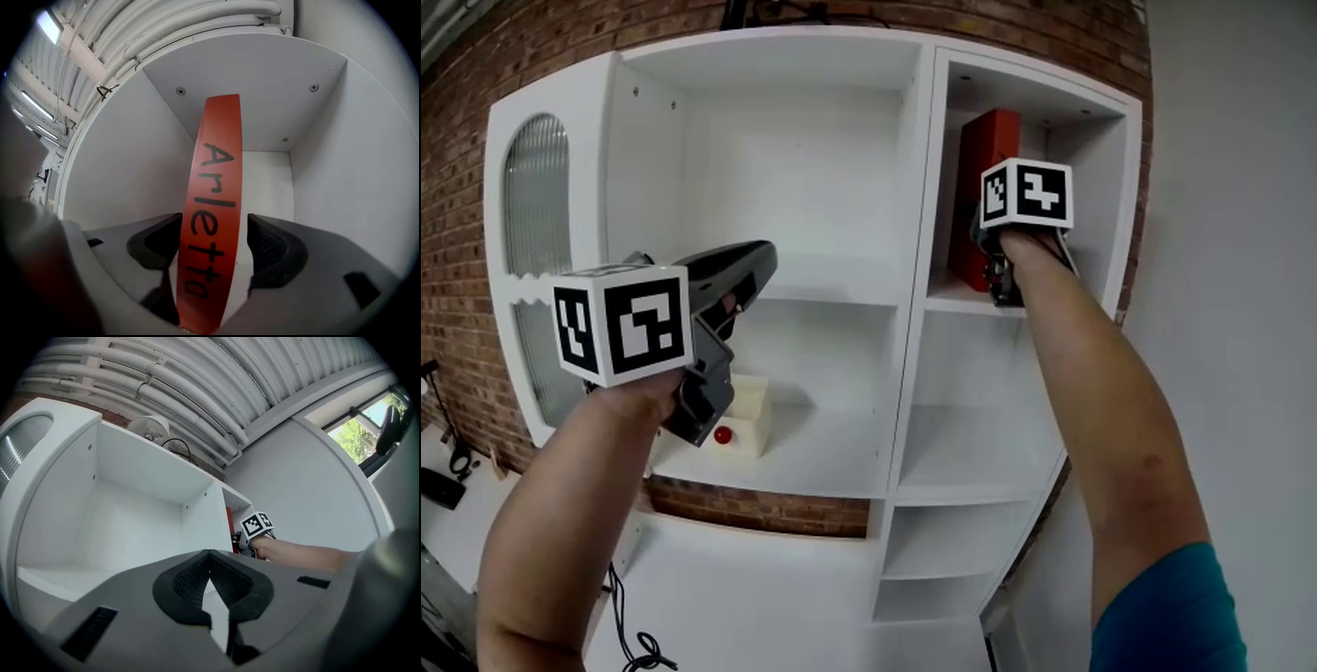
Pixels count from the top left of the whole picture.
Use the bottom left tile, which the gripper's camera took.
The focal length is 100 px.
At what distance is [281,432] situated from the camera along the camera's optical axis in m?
0.78

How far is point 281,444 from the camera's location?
0.77 meters

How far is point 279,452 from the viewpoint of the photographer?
0.78 meters

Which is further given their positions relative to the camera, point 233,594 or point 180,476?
point 180,476

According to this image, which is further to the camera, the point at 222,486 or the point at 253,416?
the point at 253,416

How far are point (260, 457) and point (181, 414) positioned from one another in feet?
2.78

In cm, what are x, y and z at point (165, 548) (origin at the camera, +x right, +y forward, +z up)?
(-16.5, 34.5, -17.4)

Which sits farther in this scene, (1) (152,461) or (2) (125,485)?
(2) (125,485)

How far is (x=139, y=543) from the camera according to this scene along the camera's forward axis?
0.944ft

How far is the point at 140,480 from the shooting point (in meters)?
0.29

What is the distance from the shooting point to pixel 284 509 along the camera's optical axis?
650mm

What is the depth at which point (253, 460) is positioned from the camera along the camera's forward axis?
98.1cm

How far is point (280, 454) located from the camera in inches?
30.03

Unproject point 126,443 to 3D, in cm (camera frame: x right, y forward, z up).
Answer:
(-20.2, 17.7, 14.9)

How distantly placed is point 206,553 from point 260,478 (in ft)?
3.17

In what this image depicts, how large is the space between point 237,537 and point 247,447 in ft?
3.85

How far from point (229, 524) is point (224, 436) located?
3.714 feet
